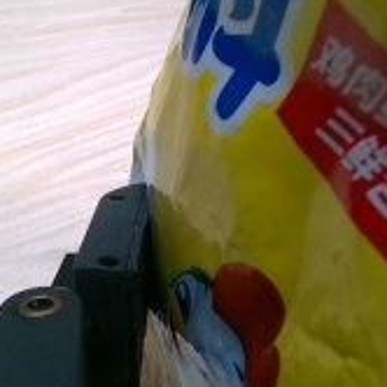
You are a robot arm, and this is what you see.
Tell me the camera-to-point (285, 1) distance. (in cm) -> 6.5
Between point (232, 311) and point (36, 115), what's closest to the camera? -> point (232, 311)
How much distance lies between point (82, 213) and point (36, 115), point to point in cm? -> 6.9
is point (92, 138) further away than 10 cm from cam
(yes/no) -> Yes.
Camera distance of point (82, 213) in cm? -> 19.6
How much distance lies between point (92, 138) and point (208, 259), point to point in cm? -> 17.1
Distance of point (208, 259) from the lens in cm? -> 7.3
